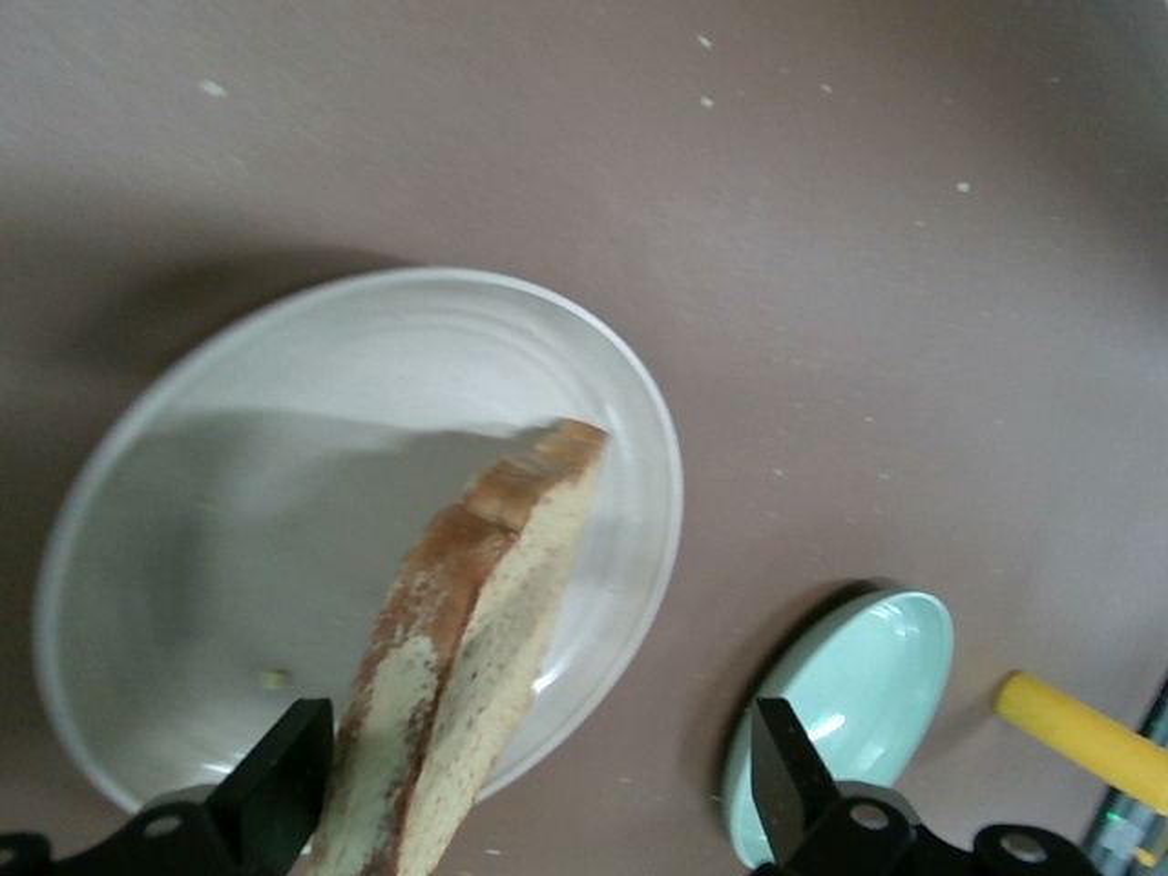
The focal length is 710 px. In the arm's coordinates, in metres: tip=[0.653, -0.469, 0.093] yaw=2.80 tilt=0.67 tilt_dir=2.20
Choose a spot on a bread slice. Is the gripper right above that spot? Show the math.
Bread slice: at (448, 674)
Going straight down, the gripper lands at: (505, 663)
Gap right in the picture ≈ -0.022 m
Gap up in the picture ≈ 0.025 m
Picture right, in the arm's axes = (cos(yaw), sin(yaw)) = (cos(2.80), sin(2.80)) = (-0.942, 0.335)
Picture up, in the arm's axes = (-sin(yaw), cos(yaw)) = (-0.335, -0.942)
Move = gap right × picture right + gap up × picture up = -0.022 × (-0.942, 0.335) + 0.025 × (-0.335, -0.942) = (0.012, -0.031) m
New position = tip + move = (0.653, -0.469) + (0.012, -0.031) = (0.665, -0.500) m
Length of the move = √(0.012² + (-0.031)²) = 0.033 m
Lined up (within 0.02 m)? 0.033 ≥ 0.02, so no
